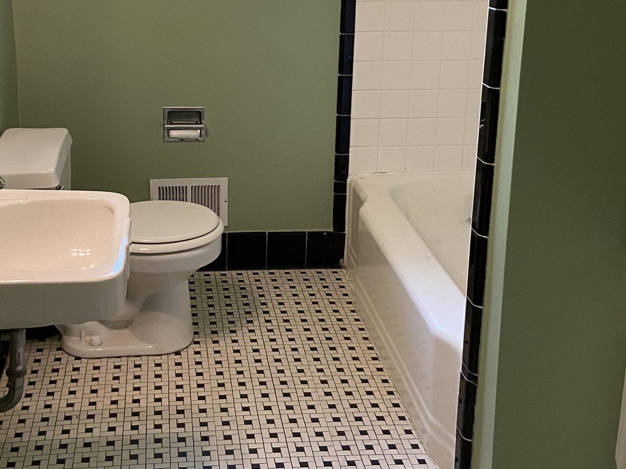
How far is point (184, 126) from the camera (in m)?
3.154
